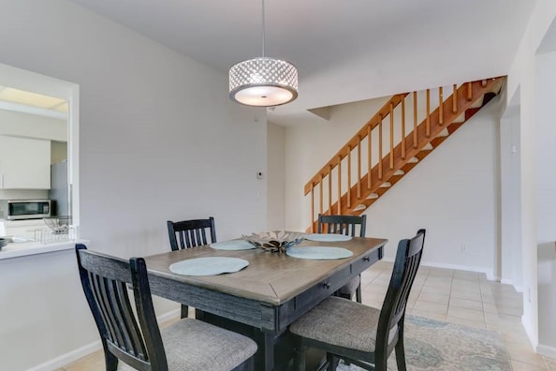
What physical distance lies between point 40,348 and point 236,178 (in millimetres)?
2244

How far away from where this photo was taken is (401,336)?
5.47 ft

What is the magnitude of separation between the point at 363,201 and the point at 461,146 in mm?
1580

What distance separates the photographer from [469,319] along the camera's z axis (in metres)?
2.85

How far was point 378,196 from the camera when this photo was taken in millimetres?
5112

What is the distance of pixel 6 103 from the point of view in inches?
140

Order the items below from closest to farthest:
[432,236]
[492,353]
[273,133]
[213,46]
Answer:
[492,353] < [213,46] < [432,236] < [273,133]

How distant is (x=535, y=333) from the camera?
2.32 metres

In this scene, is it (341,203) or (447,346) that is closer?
(447,346)

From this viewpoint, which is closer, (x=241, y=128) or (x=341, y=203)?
(x=241, y=128)

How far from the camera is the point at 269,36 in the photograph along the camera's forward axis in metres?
2.58

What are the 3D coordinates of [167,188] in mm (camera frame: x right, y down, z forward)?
(-1014, 30, 2759)

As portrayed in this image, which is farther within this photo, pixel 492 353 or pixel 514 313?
pixel 514 313

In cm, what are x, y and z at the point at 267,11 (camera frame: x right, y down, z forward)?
(-8, -126, 222)

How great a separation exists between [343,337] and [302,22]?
2.19m

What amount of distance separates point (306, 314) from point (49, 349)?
1734 mm

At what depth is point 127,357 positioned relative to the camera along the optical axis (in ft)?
3.76

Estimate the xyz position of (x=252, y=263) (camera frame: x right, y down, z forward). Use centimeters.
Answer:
(-14, 42, 164)

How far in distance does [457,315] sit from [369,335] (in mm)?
2036

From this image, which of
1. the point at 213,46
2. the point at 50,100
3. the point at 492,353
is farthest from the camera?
the point at 50,100

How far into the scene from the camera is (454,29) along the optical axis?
2548 mm

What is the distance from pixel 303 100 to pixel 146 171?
8.55 feet

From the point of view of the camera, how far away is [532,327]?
2.43 m
